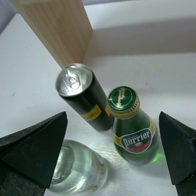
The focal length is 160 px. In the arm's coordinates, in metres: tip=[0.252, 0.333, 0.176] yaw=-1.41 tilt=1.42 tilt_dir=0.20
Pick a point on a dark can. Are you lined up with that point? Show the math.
Dark can: pixel (84, 98)
Going straight down, the gripper lands at: (112, 116)
Gap right in the image: about -0.049 m
Gap up in the image: about 0.046 m
Image right, in the arm's axes = (cos(yaw), sin(yaw)) = (cos(-1.41), sin(-1.41)) = (0.160, -0.987)
Image up, in the arm's axes = (-sin(yaw), cos(yaw)) = (0.987, 0.160)
Move = gap right * image right + gap up * image up = -0.049 * (0.160, -0.987) + 0.046 * (0.987, 0.160) = (0.038, 0.056) m
Target = tip + move = (0.252, 0.333) + (0.038, 0.056) = (0.290, 0.389) m
Distance to move = sqrt(0.038^2 + 0.056^2) = 0.068 m
Lined up (within 0.02 m)? 0.068 >= 0.02, so no
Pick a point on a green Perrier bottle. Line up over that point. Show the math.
Green Perrier bottle: pixel (133, 126)
Going straight down, the gripper lands at: (112, 116)
Gap right in the image: about 0.016 m
Gap up in the image: about -0.003 m
Image right, in the arm's axes = (cos(yaw), sin(yaw)) = (cos(-1.41), sin(-1.41)) = (0.160, -0.987)
Image up, in the arm's axes = (-sin(yaw), cos(yaw)) = (0.987, 0.160)
Move = gap right * image right + gap up * image up = 0.016 * (0.160, -0.987) + (-0.003) * (0.987, 0.160) = (0.000, -0.016) m
Target = tip + move = (0.252, 0.333) + (0.000, -0.016) = (0.252, 0.317) m
Distance to move = sqrt(0.000^2 + (-0.016)^2) = 0.016 m
Lined up already (within 0.02 m)? 0.016 < 0.02, so yes
